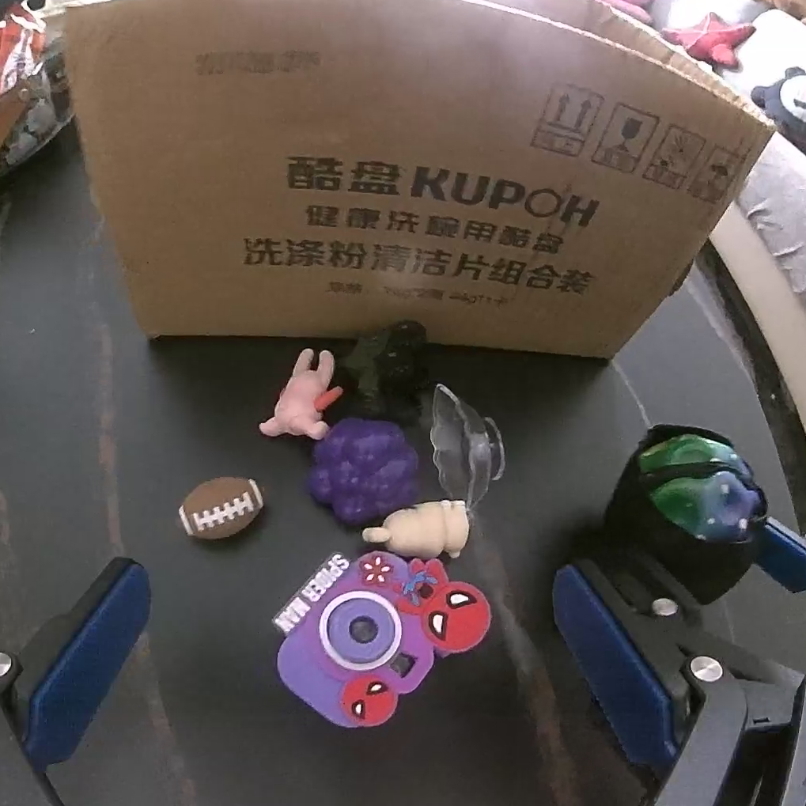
Prompt: If you faced the camera, which of your ears, right or left, would be farther from the toy football?
A) left
B) right
Response: A

Prompt: Where, right or left, would the toy football be in a top-bottom flipped copy of the picture?
A) right
B) left
Response: B

